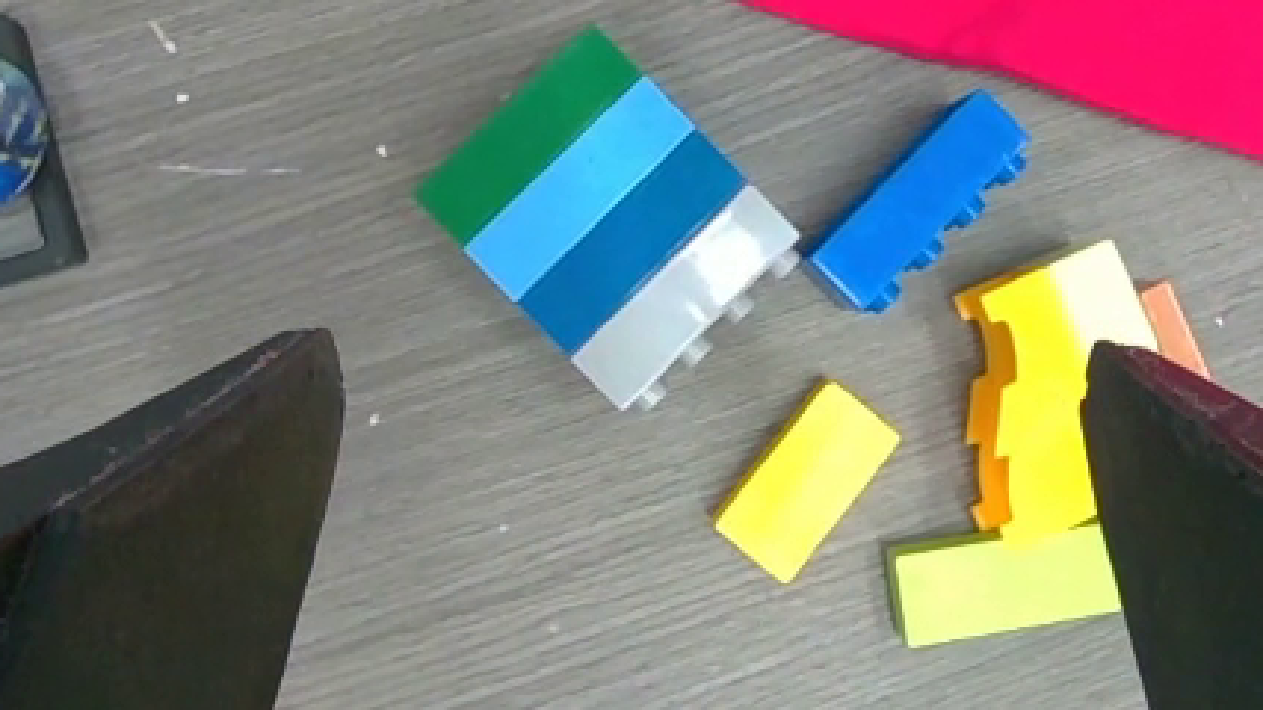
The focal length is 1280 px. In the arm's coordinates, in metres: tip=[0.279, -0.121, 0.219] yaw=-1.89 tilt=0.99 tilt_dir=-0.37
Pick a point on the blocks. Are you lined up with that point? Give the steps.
Blocks: at (616, 217)
Going straight down, the gripper lands at: (664, 357)
Gap right in the image ≈ -0.013 m
Gap up in the image ≈ 0.035 m
Image right, in the arm's axes = (cos(yaw), sin(yaw)) = (cos(-1.89), sin(-1.89)) = (-0.314, -0.949)
Image up, in the arm's axes = (-sin(yaw), cos(yaw)) = (0.949, -0.314)
Move = gap right · image right + gap up · image up = -0.013 · (-0.314, -0.949) + 0.035 · (0.949, -0.314) = (0.037, 0.001) m
Goal = tip + move = (0.279, -0.121) + (0.037, 0.001) = (0.316, -0.120) m
Distance to move = √(0.037² + 0.001²) = 0.037 m
Lined up (within 0.02 m)? 0.037 ≥ 0.02, so no
